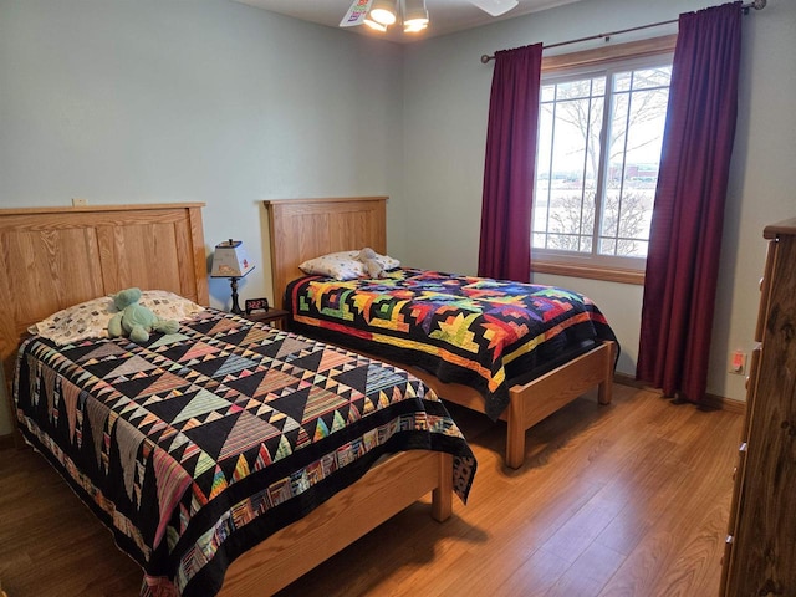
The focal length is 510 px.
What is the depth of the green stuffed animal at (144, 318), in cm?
251.2
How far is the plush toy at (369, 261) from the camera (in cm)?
380.1
